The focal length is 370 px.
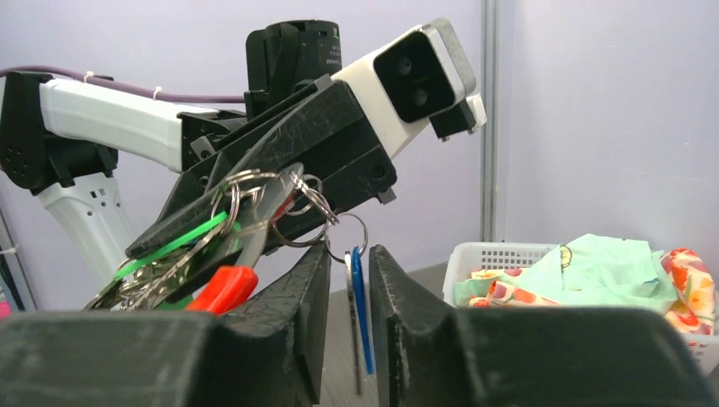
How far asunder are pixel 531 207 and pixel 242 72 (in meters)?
0.696

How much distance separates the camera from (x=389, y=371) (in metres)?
0.087

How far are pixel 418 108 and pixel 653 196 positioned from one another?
61.1 cm

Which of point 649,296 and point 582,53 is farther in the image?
point 582,53

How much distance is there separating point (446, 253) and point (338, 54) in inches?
30.56

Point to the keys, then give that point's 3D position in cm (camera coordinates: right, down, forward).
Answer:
(169, 248), at (-7.0, 1.5, 13.8)

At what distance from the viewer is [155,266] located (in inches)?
5.44

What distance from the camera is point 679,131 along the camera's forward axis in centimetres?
55.3

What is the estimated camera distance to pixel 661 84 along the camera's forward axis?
22.20 inches

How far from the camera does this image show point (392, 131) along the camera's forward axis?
21.1 cm

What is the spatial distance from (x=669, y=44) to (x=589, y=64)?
0.418ft

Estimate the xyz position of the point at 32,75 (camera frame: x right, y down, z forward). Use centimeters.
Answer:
(-31.1, -12.7, 35.0)

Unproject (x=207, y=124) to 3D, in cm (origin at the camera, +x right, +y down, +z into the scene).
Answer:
(-11.9, -6.7, 29.3)

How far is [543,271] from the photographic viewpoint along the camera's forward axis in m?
0.623

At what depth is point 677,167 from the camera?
563 mm

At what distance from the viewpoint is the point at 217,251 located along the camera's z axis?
0.145 m

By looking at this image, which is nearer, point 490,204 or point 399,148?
point 399,148

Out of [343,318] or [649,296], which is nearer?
[649,296]
